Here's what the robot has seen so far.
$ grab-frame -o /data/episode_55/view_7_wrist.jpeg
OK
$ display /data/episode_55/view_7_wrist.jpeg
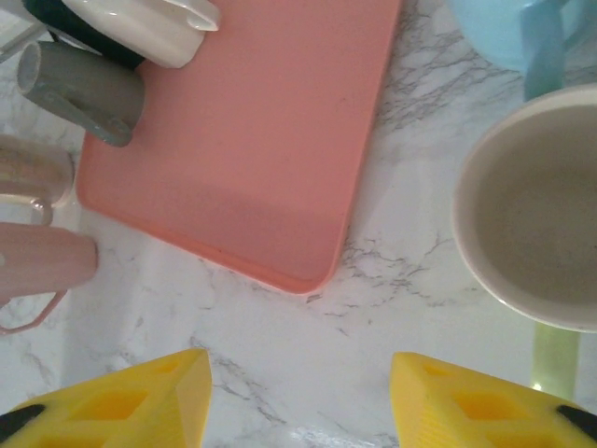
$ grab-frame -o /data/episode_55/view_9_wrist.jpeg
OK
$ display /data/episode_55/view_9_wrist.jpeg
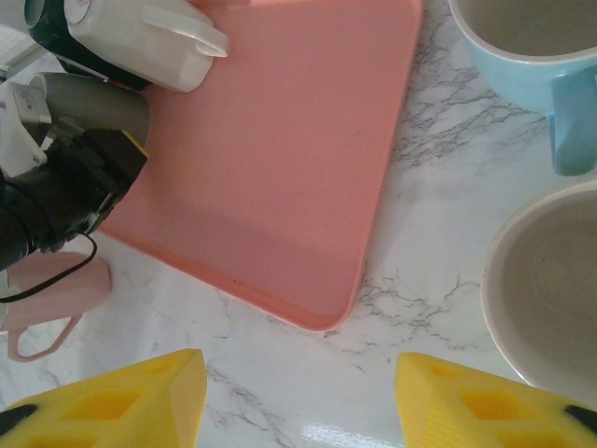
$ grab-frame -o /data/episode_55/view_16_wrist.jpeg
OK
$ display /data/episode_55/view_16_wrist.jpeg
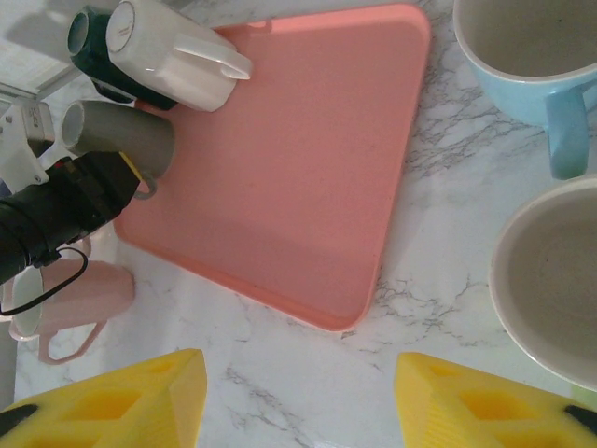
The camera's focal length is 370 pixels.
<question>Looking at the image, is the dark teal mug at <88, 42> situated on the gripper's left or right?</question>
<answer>left</answer>
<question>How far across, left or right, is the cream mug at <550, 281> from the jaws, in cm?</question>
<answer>15.5 to the right</answer>
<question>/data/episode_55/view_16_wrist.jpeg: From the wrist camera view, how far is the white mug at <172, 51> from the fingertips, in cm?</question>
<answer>32.9</answer>
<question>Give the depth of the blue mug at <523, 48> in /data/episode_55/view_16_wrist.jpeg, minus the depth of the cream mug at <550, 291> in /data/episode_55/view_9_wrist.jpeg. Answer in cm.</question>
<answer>3.7</answer>
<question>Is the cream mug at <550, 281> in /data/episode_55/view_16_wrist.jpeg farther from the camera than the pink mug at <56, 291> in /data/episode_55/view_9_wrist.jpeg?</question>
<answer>No</answer>
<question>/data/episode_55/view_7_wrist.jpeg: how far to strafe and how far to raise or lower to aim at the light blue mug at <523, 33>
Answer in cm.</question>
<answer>8.8 to the right, 8.2 up</answer>
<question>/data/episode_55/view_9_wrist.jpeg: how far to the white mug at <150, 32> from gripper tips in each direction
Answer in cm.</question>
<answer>12.8 to the left, 9.3 up, 27.7 forward</answer>
